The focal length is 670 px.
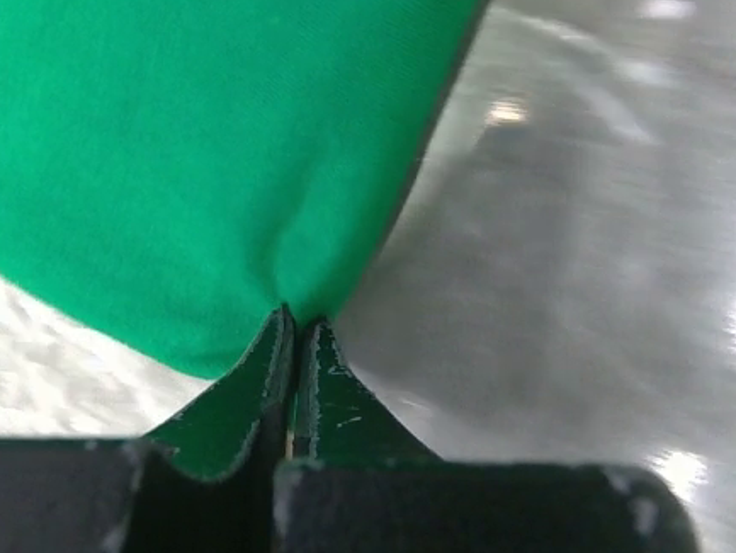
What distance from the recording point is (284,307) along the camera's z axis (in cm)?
14.7

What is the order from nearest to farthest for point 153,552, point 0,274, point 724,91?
point 153,552
point 724,91
point 0,274

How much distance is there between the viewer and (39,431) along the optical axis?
19.9cm

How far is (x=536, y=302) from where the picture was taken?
0.14 metres

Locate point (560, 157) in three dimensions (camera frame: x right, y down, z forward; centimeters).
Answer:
(3.6, -2.2, 12.7)

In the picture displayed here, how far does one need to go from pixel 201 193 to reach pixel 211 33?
0.116 ft

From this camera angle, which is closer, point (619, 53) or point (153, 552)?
point (153, 552)

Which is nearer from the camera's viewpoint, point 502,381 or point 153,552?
point 153,552

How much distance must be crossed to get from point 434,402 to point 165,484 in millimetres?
115

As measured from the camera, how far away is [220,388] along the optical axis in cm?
9.9

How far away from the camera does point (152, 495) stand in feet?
0.13

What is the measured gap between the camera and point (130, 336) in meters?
0.17

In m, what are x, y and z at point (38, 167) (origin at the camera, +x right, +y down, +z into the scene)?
(-0.084, -0.028, 0.163)

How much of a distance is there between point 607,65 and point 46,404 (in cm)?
17.5

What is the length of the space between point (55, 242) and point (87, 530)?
15.4 centimetres

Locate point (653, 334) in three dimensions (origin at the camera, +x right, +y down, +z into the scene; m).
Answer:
(0.054, 0.011, 0.130)

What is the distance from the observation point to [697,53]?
114 millimetres

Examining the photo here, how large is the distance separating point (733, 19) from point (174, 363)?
141 mm

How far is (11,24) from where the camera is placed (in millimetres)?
153

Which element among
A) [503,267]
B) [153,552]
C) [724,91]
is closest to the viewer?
[153,552]

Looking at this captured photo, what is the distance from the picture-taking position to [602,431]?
0.456ft

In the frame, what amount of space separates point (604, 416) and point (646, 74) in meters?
0.07

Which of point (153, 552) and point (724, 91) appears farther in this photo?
point (724, 91)
